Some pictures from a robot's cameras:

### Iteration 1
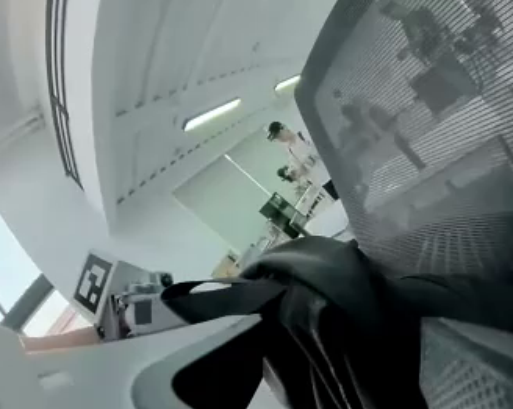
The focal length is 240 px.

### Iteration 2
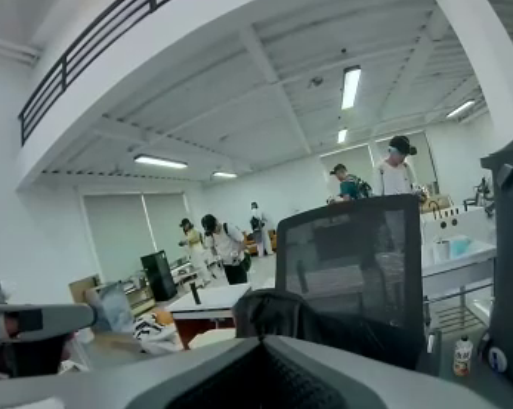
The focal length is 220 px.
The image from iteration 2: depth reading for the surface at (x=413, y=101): 3.9 m
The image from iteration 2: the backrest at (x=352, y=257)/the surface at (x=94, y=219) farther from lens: the surface at (x=94, y=219)
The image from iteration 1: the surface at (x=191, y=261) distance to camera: 4.2 m
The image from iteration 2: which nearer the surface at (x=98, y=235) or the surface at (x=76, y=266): the surface at (x=76, y=266)
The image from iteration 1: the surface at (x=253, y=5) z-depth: 2.5 m
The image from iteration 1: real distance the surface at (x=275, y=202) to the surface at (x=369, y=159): 4.6 m
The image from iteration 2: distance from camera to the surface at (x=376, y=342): 0.5 m
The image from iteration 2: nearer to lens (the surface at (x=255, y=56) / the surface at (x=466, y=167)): the surface at (x=255, y=56)
